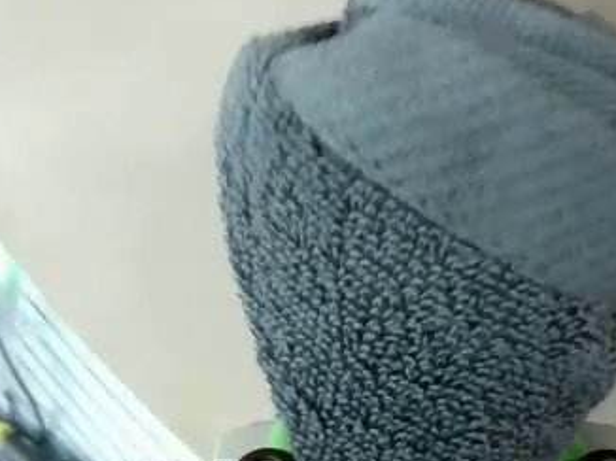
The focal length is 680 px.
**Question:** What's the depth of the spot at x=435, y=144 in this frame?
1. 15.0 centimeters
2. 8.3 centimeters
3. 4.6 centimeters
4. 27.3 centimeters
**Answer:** 2

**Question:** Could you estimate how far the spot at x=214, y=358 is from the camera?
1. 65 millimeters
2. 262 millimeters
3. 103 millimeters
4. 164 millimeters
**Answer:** 2

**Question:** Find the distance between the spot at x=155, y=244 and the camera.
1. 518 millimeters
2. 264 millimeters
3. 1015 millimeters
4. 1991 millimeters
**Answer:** 2

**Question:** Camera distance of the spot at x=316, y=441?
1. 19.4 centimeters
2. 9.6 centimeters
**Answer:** 2

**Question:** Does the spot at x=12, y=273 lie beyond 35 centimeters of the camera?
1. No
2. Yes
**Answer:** 2

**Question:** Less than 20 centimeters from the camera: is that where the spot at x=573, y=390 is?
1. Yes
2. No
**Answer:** 1

